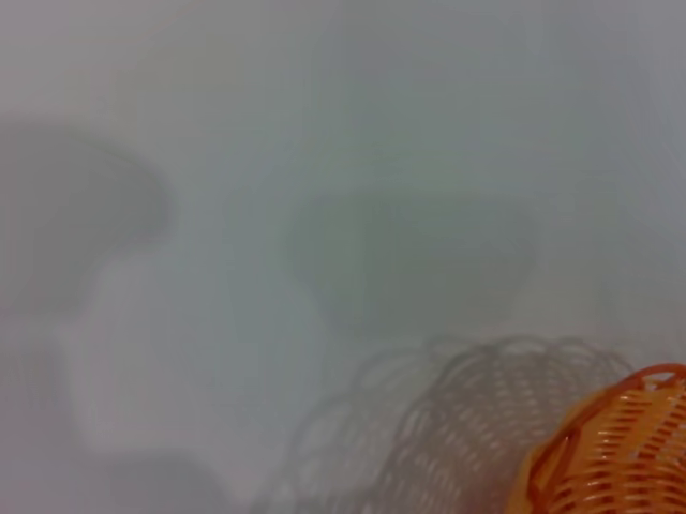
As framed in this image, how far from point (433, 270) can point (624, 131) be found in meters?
0.16

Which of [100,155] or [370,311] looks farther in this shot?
[370,311]

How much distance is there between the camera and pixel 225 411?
0.18 m

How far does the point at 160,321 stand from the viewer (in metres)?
0.18

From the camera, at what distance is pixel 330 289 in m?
0.21

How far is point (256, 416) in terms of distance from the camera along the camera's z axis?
19.0cm

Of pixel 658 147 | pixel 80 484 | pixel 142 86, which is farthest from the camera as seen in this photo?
pixel 658 147

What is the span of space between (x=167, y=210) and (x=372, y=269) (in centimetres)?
7.4

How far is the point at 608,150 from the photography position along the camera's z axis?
12.81 inches

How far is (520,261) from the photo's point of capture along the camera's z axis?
0.886 ft

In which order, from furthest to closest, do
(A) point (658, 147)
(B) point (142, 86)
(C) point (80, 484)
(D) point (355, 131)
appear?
1. (A) point (658, 147)
2. (D) point (355, 131)
3. (B) point (142, 86)
4. (C) point (80, 484)

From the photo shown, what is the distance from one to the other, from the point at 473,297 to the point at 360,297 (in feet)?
0.17

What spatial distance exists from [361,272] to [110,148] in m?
0.09

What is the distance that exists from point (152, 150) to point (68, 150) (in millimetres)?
23

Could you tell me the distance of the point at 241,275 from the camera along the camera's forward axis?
0.20 meters

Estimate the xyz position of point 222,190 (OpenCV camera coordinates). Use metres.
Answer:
(-0.035, -0.021, 0.200)

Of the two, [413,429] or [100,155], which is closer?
[100,155]

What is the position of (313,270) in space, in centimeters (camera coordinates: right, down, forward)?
(-0.7, 0.3, 21.2)

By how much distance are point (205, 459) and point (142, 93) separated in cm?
10.6

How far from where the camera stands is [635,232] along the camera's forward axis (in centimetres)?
32.2

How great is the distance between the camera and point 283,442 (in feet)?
0.63

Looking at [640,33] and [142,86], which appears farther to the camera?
[640,33]

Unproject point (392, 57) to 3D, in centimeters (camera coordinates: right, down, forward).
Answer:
(2.2, -7.9, 25.5)
